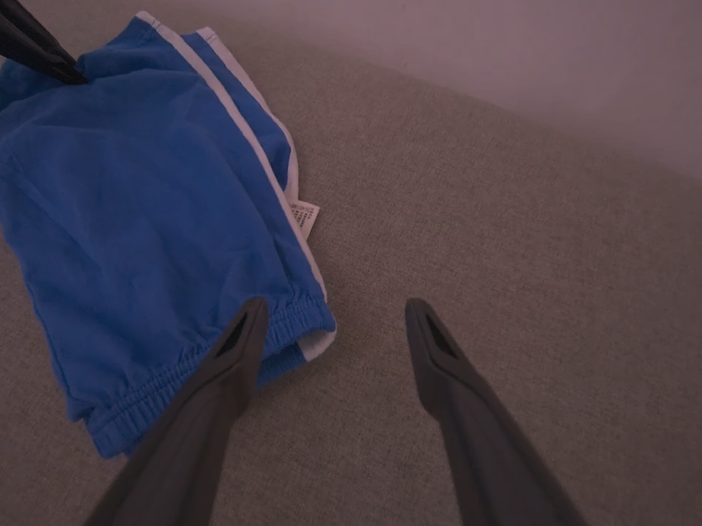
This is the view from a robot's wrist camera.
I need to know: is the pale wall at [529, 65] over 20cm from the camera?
yes
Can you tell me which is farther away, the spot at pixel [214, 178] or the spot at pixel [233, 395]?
spot at pixel [214, 178]
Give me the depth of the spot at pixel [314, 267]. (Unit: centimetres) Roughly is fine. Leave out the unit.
19
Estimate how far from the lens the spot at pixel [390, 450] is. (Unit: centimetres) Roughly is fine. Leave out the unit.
18
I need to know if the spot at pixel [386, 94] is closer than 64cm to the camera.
yes
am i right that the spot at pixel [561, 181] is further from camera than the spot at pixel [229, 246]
yes
